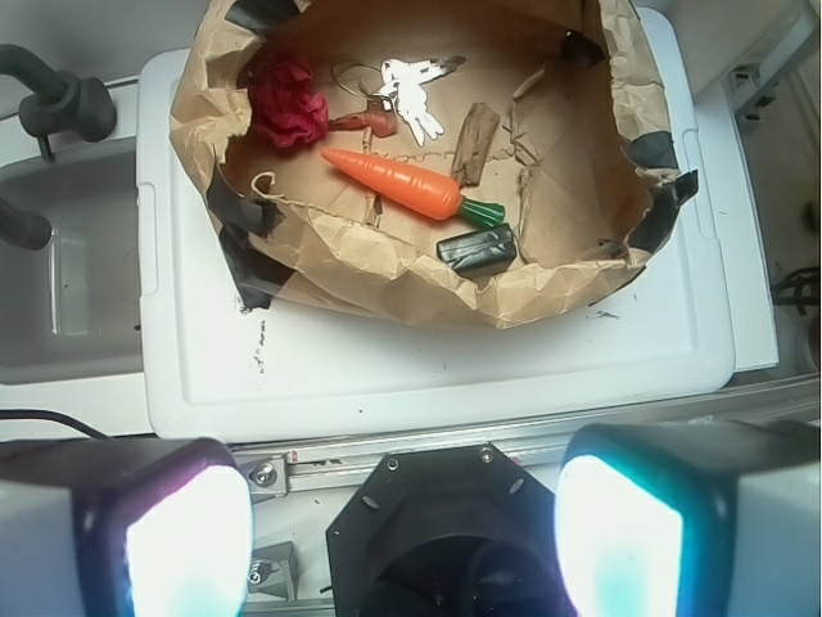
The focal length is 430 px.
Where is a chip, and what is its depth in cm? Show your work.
Location: (475, 140)
Edge pixels: (457, 140), (488, 150)
Size in pixels = √((488 − 457)² + (150 − 140)²) = 33 px
True size ≈ 2.3 cm
Distance from the camera = focal length × true size ÷ size in pixels = 430 × 2.3 ÷ 33 = 30.0 cm
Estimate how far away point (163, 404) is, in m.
0.290
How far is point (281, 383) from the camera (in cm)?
29.1
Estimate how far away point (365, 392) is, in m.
0.289
